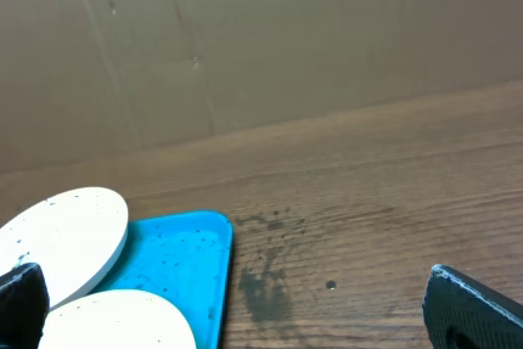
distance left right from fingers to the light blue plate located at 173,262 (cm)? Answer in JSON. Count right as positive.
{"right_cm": -6.1}

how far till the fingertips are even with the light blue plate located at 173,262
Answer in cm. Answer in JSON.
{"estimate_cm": 22.9}

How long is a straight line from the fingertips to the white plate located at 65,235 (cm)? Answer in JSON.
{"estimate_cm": 42.5}

